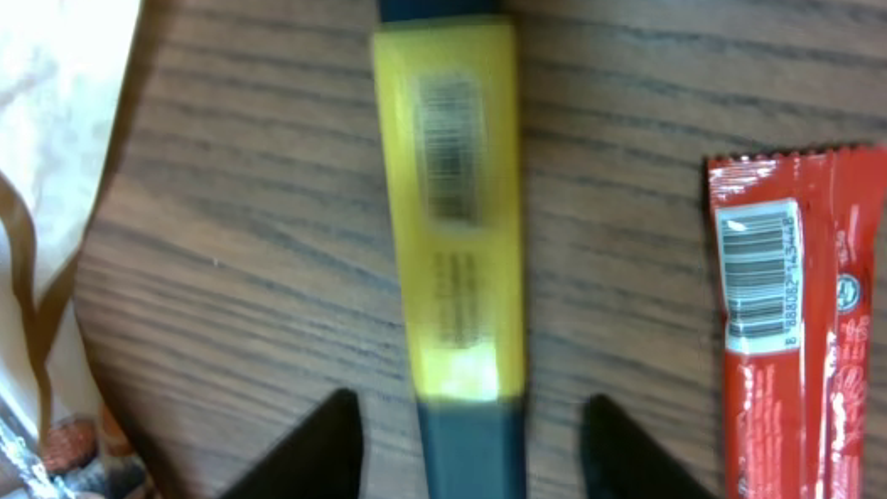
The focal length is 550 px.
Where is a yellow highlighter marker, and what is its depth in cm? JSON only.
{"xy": [446, 37], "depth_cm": 8.6}
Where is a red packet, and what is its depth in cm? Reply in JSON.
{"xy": [783, 198], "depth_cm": 10.8}
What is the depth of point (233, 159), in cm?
12.0
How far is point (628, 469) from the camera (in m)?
0.070
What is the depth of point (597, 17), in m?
0.104
